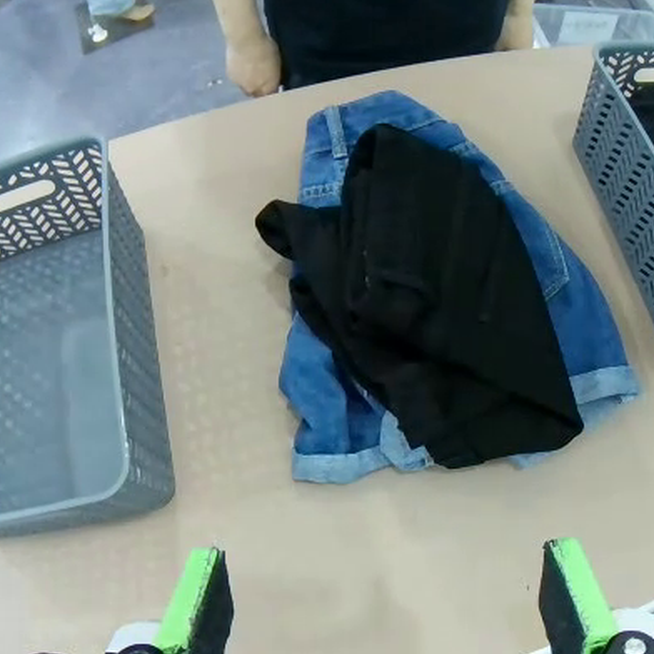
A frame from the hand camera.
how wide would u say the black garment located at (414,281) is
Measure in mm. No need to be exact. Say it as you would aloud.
One hundred seventy-one millimetres
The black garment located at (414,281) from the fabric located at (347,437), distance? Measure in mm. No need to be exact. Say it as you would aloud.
One hundred twenty-nine millimetres
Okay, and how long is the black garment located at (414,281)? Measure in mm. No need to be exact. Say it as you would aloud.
Two hundred sixty-eight millimetres
